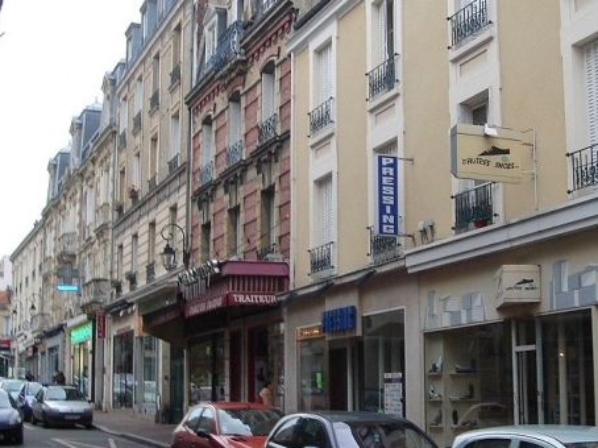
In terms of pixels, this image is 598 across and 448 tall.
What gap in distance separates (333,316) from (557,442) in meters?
13.8

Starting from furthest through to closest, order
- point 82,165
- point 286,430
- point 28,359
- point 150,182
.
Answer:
point 28,359 > point 82,165 > point 150,182 > point 286,430

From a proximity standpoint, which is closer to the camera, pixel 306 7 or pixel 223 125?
pixel 306 7

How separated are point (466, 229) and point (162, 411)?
67.7 feet

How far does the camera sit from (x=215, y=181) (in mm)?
29468

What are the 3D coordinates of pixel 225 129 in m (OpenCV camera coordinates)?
(-2.13, -2.75, 29.28)

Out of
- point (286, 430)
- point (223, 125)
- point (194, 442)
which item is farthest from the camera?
point (223, 125)

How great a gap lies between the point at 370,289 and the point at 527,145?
6.30 meters

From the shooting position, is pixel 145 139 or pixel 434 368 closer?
pixel 434 368

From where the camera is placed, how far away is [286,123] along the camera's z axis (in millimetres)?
24704

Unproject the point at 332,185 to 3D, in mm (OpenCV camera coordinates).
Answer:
(751, -866, 22128)

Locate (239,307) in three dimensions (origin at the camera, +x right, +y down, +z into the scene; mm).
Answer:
(-1667, 2335, 27693)

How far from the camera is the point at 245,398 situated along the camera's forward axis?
2702cm

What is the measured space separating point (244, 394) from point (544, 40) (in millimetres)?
15374

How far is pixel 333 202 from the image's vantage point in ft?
71.7

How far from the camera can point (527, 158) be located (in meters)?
14.6

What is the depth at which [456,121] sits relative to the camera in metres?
16.9

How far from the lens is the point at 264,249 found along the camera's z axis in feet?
84.6

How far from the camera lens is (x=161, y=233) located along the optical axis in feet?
115

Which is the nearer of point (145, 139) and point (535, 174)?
point (535, 174)

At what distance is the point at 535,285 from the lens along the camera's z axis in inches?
573

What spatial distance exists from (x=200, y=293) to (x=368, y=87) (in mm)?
7955

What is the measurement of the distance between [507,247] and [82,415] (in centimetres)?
2085
